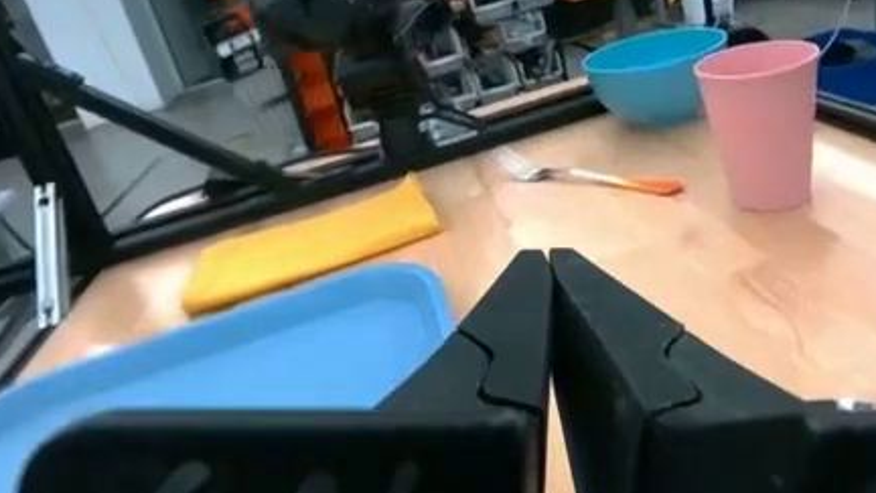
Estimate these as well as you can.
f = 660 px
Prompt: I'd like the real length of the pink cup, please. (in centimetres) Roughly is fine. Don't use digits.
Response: twelve centimetres

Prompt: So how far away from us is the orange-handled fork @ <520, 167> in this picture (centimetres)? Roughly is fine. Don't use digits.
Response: sixty-six centimetres

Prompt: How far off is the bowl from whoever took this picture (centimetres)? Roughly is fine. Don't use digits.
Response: sixty-six centimetres

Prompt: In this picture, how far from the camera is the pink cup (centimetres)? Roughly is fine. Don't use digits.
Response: forty-two centimetres

